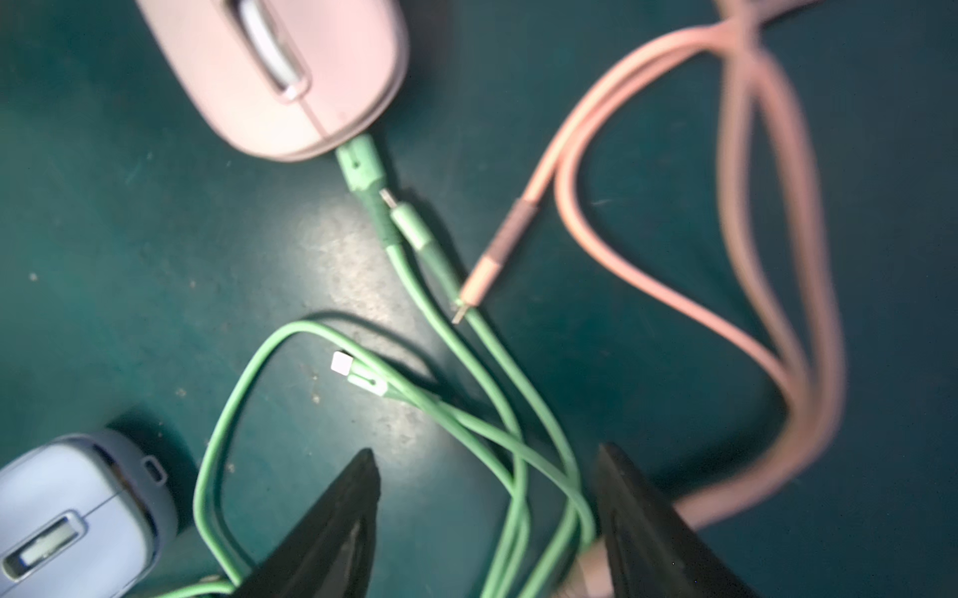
(1) how about the green plug at <363, 166>, up or down from the tool axis in the gripper cam?
Solution: up
(2) Relative to my fingertips, how far to the side is the green plug at <363, 166>?
Solution: left by 0.036 m
(3) How far past the fingertips, in the pointing direction, is the green plug at <363, 166>?
Solution: 0.041 m
